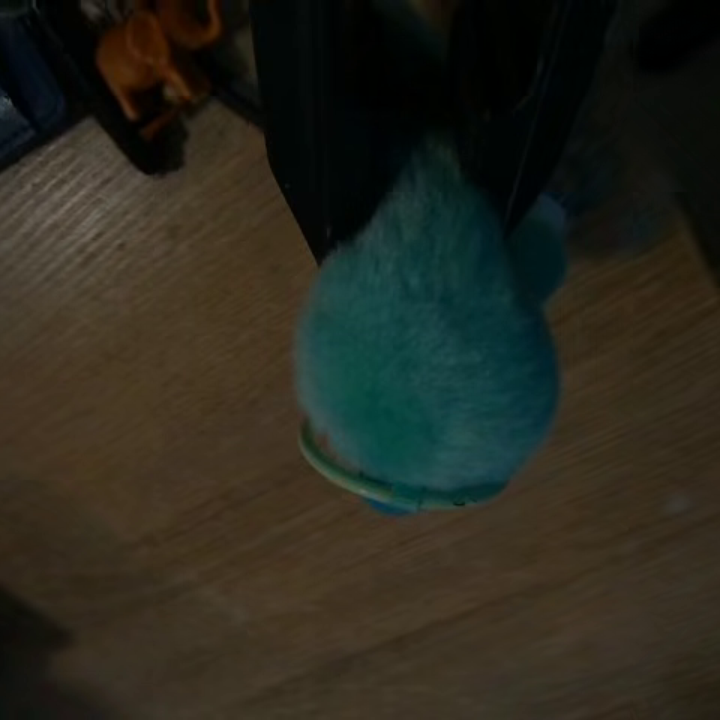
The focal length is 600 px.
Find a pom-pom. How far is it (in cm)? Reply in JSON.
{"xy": [428, 375], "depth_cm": 7.8}
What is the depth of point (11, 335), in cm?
22.9
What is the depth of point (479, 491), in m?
0.092
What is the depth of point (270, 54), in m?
0.068
